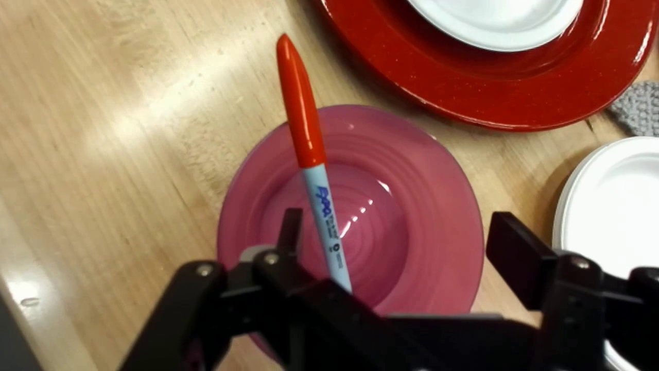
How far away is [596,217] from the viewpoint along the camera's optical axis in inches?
9.46

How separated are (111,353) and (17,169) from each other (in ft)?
0.31

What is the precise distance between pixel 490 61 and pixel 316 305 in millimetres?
207

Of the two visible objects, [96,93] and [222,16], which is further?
[222,16]

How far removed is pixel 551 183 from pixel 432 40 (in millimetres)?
120

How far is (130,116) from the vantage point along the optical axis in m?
0.19

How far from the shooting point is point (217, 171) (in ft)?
0.65

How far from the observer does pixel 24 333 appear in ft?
0.55

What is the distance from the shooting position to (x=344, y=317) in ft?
0.28

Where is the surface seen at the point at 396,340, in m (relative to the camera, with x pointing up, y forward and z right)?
(-0.031, 0.076, 0.013)

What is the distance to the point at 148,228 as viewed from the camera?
185 mm

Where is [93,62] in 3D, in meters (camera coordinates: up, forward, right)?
(0.062, 0.190, -0.119)

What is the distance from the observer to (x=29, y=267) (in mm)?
171

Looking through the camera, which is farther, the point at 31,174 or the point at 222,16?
the point at 222,16

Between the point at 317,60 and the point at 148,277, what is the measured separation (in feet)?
0.48

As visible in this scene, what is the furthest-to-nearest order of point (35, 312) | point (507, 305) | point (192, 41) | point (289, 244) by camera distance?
point (507, 305), point (192, 41), point (35, 312), point (289, 244)

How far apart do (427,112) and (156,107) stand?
0.502 feet

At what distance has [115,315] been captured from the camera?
176 millimetres

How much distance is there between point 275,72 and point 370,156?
0.242ft

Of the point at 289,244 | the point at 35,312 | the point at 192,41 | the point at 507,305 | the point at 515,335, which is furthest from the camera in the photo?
the point at 507,305

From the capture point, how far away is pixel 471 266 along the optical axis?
0.18 metres

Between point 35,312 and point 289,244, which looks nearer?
point 289,244

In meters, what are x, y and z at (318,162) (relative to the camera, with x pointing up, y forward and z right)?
(0.009, 0.153, -0.004)
